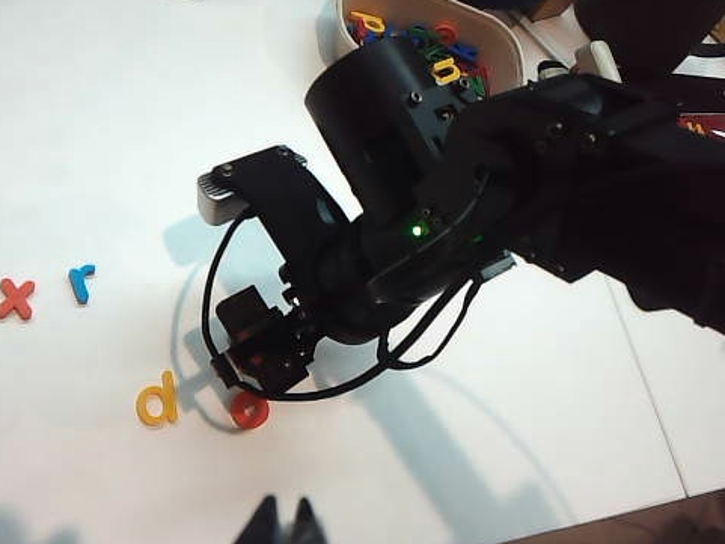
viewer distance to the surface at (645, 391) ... 59.8 cm
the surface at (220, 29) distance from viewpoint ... 57.1 cm
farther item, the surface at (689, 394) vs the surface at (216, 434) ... The surface at (689, 394)
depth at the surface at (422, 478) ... 47.8 cm
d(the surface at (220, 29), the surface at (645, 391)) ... 47.6 cm
